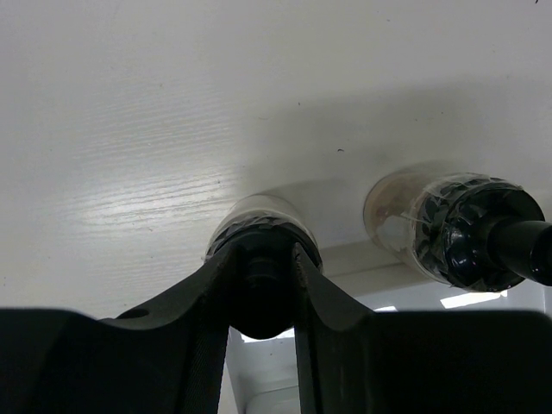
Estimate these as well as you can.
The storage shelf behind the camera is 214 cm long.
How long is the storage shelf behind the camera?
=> 214 cm
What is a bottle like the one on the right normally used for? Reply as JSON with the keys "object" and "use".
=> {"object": "bottle", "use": "holding liquid"}
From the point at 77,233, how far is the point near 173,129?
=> 11.0 cm
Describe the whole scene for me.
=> The camera looks down on a pale surface with a faint grain and a few dark specks. Two dark-topped containers stand near the edge of a pale, shiny recessed area. Black gripper fingers reach in from the bottom, around the container on the left.
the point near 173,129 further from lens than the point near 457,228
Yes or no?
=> yes
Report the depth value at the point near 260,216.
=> 16.7 cm
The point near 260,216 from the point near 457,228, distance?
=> 9.4 cm
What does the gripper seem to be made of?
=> It seems to be made of black plastic.
